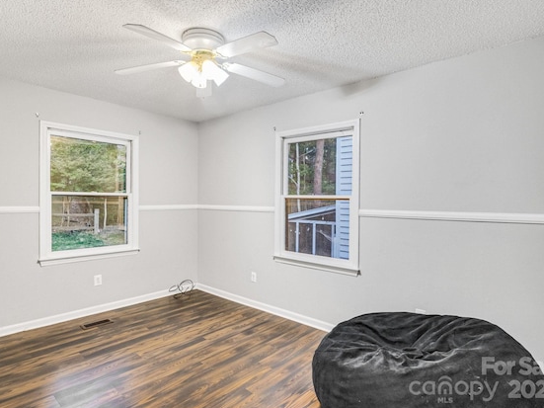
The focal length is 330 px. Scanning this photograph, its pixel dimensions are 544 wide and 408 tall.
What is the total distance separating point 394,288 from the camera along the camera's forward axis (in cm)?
288

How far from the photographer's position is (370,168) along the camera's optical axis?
302cm

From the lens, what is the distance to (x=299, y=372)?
2.52 metres

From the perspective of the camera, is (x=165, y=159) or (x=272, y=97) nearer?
(x=272, y=97)

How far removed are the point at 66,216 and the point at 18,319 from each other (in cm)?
108

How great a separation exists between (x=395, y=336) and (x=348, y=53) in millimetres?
2089

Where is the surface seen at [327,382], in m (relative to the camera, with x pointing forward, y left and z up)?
(1.94, -0.32, -1.05)

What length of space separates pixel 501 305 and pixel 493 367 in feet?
2.64

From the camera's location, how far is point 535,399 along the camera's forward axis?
1598 millimetres

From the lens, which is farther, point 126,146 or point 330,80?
point 126,146

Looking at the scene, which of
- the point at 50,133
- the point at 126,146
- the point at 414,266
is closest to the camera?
the point at 414,266

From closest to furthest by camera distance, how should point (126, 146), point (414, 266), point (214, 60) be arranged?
point (214, 60) < point (414, 266) < point (126, 146)

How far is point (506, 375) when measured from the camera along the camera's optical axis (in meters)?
1.68

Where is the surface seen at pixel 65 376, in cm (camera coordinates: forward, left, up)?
(239, 151, -126)

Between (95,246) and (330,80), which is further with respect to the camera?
(95,246)

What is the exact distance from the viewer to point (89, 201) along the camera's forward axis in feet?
12.3

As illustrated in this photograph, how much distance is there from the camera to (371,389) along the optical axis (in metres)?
1.77

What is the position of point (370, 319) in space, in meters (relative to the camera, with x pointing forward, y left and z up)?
(2.49, -0.74, -0.87)

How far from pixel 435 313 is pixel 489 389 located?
1.03 metres

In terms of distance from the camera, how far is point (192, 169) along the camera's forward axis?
4645mm

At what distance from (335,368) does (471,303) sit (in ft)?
4.17

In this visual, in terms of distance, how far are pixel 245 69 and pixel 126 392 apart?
2.34 meters

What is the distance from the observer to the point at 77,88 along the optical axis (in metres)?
3.29
